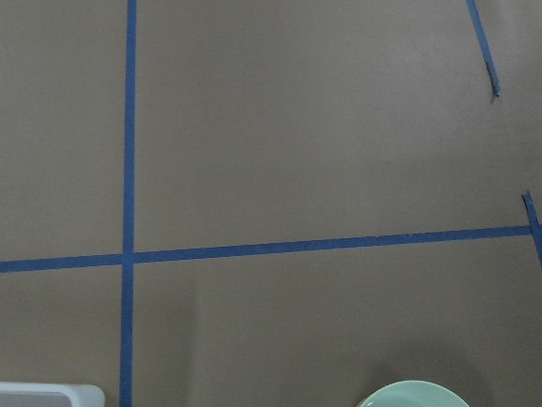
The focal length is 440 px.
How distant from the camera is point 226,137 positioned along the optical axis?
43.7 centimetres

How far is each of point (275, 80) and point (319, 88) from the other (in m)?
0.048

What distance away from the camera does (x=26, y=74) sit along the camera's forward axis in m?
0.434

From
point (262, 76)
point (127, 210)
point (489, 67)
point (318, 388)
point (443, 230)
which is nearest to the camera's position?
point (318, 388)

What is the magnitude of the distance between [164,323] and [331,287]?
152 millimetres

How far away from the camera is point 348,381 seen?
0.378m

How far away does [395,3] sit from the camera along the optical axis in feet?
1.688

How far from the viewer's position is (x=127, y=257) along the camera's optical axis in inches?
15.32

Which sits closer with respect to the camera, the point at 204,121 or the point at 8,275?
the point at 8,275

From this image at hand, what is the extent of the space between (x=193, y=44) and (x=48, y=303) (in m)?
0.294

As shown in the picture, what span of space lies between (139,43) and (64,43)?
0.250 ft

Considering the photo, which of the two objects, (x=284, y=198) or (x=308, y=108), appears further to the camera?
(x=308, y=108)

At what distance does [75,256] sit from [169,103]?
0.174m

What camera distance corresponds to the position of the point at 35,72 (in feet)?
1.427

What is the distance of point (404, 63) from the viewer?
0.489 metres

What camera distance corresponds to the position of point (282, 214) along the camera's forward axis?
0.418 m

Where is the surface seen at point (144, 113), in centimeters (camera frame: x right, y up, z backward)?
(-12.6, 9.0, -43.5)

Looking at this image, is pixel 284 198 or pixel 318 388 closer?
pixel 318 388

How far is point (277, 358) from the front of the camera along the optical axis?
14.84 inches

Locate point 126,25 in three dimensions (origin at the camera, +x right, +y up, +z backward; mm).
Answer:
(-155, 191, -464)

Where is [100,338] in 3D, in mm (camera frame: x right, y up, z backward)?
(-144, -114, -366)

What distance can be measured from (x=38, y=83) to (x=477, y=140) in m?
0.457

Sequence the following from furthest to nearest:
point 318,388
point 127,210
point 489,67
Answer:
point 489,67, point 127,210, point 318,388
